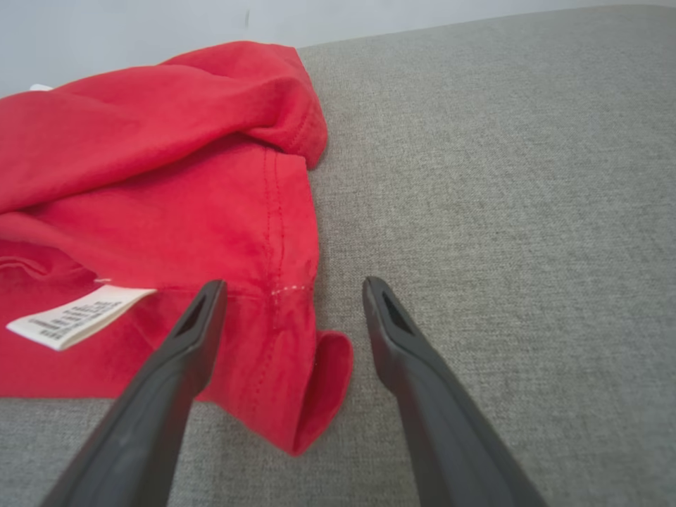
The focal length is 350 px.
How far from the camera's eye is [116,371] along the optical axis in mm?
116

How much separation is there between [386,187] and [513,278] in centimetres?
6.5

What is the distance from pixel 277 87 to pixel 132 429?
0.494 ft

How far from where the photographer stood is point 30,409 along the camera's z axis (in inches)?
4.54

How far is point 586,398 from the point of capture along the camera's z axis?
0.106 meters

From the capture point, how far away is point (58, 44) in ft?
1.403

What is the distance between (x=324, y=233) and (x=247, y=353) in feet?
0.204

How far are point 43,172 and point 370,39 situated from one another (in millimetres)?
265

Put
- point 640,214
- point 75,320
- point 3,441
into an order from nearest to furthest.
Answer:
point 75,320, point 3,441, point 640,214

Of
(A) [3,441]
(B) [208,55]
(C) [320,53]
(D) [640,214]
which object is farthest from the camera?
(C) [320,53]

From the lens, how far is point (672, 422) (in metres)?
0.101

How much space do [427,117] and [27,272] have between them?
0.662 ft

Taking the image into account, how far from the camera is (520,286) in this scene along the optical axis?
0.128m

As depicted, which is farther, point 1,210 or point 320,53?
point 320,53

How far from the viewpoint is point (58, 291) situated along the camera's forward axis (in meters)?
0.126

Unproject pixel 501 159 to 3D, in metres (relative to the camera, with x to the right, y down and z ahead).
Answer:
(0.076, -0.044, 0.168)

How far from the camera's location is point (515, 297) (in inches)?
4.95

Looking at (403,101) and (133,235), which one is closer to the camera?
(133,235)

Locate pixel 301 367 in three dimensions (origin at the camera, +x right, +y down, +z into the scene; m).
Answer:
(-0.010, 0.033, 0.099)

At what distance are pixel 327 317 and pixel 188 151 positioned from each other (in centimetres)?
9.2

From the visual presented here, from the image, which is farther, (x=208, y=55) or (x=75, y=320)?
(x=208, y=55)

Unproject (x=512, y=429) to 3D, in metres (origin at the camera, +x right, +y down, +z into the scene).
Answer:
(0.050, 0.051, 0.103)

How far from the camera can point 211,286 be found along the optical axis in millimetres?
99
